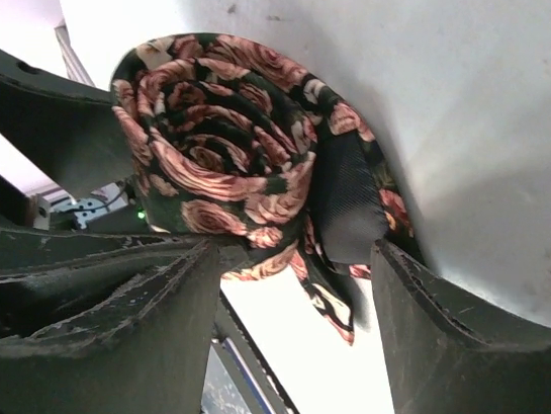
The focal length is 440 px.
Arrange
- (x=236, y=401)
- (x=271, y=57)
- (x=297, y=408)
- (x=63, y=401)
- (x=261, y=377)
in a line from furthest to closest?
(x=236, y=401), (x=261, y=377), (x=297, y=408), (x=271, y=57), (x=63, y=401)

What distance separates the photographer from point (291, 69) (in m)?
0.155

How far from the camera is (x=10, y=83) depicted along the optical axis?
173 mm

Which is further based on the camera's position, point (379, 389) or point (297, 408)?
point (297, 408)

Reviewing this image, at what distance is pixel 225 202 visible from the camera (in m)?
0.146

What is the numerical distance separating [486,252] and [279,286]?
0.155 metres

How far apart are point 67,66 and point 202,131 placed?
20.13 inches

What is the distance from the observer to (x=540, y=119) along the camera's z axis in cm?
9.0

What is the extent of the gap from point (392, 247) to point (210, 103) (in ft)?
0.312

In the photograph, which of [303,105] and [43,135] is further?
[43,135]

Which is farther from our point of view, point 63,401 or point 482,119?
point 482,119

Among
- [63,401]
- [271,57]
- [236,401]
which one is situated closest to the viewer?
[63,401]

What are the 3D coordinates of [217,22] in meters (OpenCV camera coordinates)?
(-0.026, -0.083, 0.195)

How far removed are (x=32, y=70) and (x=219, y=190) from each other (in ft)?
0.354

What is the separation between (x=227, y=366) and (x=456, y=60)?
411 mm

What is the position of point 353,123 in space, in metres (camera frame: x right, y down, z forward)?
(0.025, -0.026, 0.137)

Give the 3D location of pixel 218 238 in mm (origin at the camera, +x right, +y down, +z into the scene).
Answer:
(-20, 11, 160)

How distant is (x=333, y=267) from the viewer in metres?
0.185

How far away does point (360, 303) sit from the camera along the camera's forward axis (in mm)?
185

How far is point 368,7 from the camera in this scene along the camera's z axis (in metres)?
0.118

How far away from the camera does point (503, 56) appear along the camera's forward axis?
0.300ft

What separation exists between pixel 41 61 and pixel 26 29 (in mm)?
51

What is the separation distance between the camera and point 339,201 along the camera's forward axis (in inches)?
6.23
